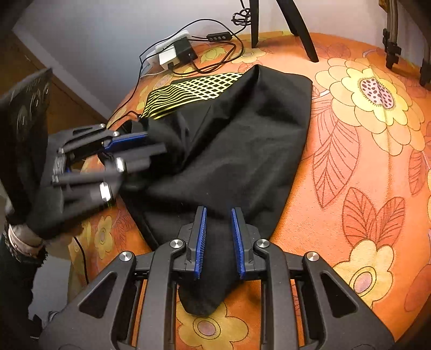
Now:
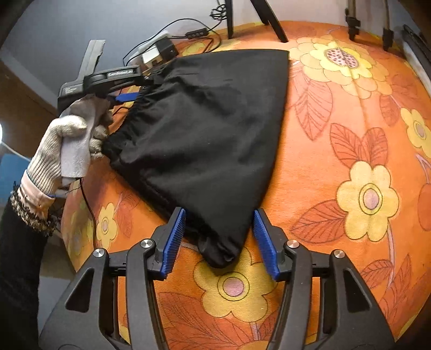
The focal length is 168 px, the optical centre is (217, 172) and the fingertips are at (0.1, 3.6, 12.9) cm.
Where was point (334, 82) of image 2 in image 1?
[365, 128]
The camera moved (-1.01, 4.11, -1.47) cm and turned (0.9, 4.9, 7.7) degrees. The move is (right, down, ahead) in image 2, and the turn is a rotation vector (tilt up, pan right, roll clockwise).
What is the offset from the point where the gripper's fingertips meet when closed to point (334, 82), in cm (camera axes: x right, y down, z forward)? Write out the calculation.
Match in image 1: (365, 128)
Lens distortion: too large to triangulate
Depth by eye ≈ 12.3 cm
Right of the camera ≈ 12.1 cm
Down from the camera ≈ -9.3 cm
Offset = (right, down, depth) − fingertips = (12.1, -9.3, 12.3) − (0.1, 3.6, 12.9) = (12.0, -12.9, -0.6) cm
Would closing now pinch that exact spot? no
